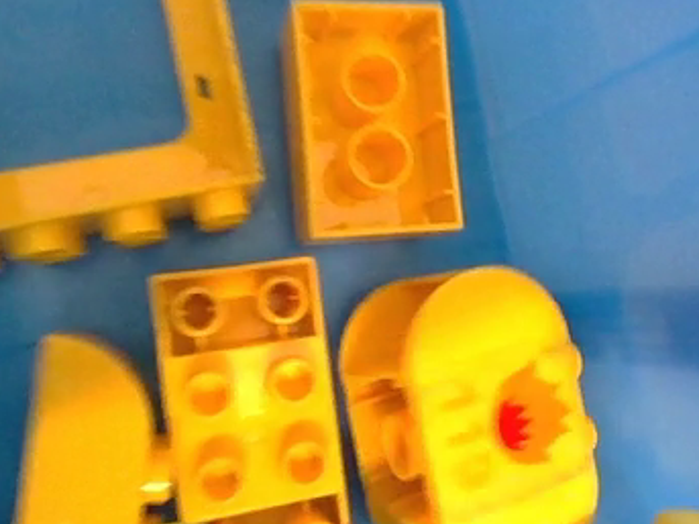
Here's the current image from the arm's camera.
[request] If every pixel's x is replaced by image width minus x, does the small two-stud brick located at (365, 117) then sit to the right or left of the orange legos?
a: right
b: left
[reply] b
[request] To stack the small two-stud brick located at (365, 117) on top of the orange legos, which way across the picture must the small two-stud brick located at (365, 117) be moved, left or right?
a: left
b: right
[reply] a
